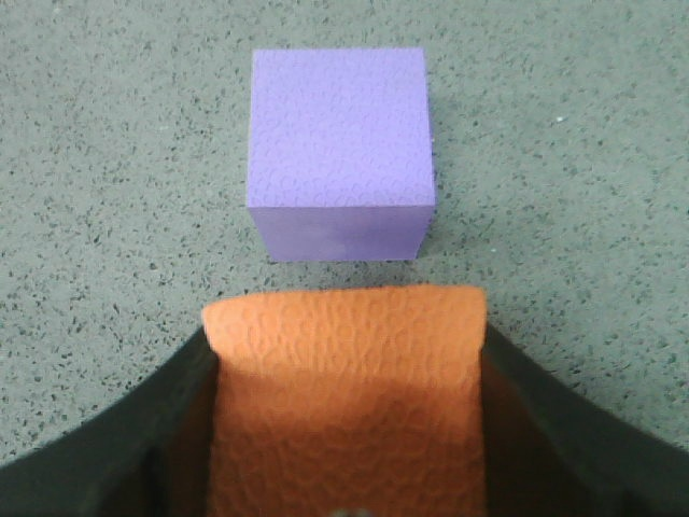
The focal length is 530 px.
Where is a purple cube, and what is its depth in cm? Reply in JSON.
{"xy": [340, 189], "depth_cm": 16.8}
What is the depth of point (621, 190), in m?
0.231
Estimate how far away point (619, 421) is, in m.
0.078
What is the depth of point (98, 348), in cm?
21.1
